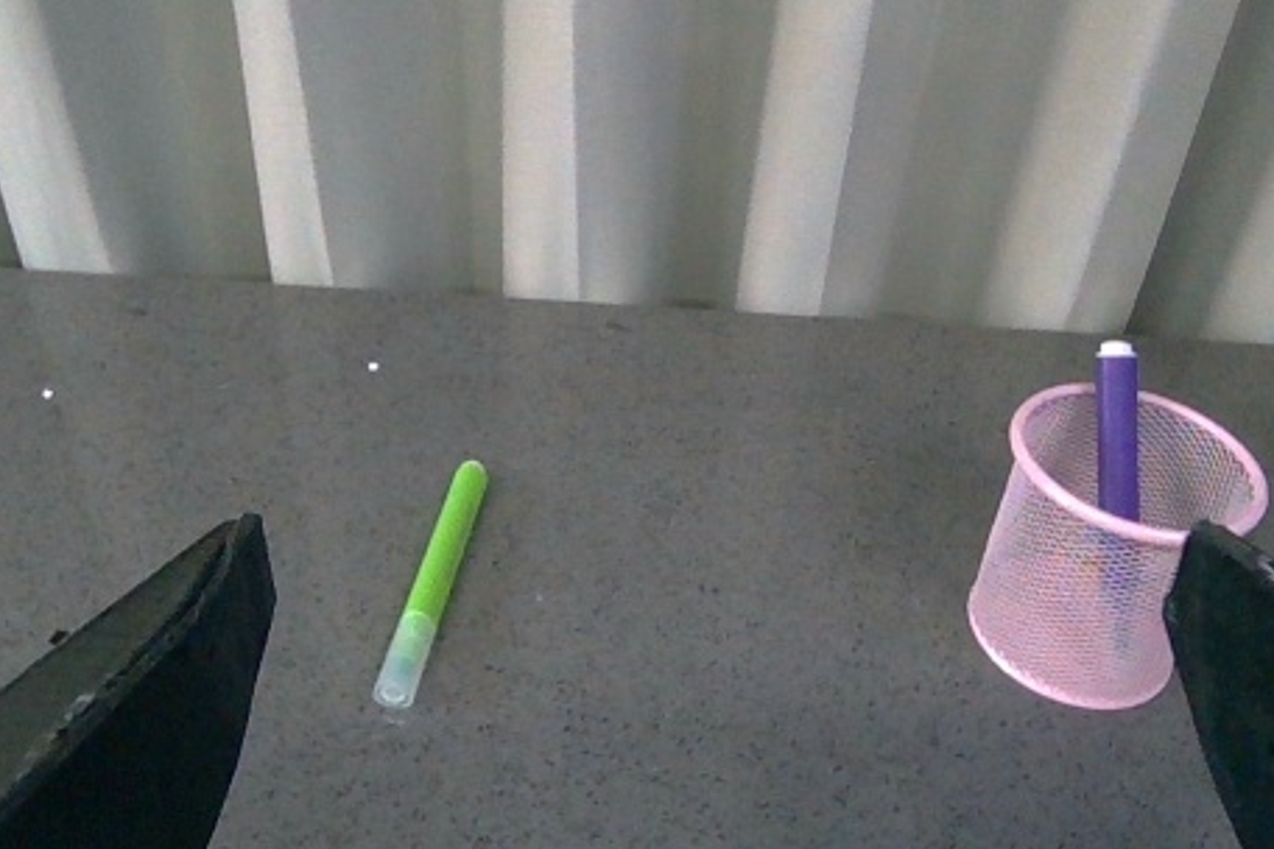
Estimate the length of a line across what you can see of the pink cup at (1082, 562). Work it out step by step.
Real size ≈ 12.8 cm
Edges: (1013, 681), (1175, 404)
Size in the image = √((1175 - 1013)² + (681 - 404)²) = 321 px
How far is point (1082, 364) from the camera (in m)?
0.652
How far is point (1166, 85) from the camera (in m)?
0.595
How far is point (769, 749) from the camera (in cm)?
41.1
